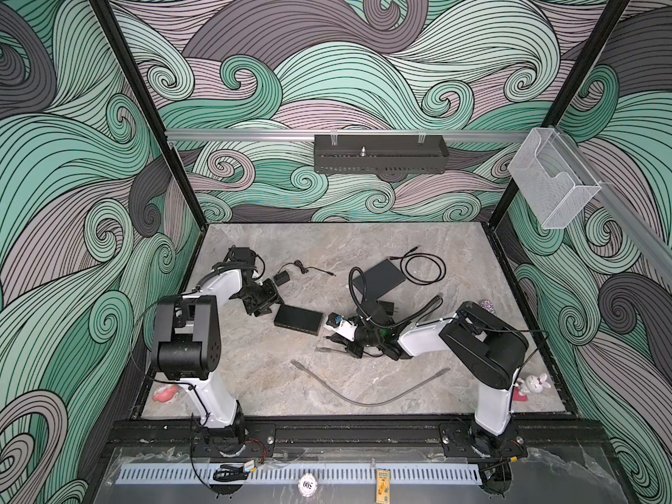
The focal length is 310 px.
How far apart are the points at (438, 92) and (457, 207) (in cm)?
49.3
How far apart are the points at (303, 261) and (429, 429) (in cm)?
64.7
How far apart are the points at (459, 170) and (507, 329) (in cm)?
74.3
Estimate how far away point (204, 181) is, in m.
1.149
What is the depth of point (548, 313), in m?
0.977
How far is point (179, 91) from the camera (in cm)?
89.3
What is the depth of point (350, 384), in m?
0.842
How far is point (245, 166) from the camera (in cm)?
109.9
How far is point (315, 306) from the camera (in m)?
1.005
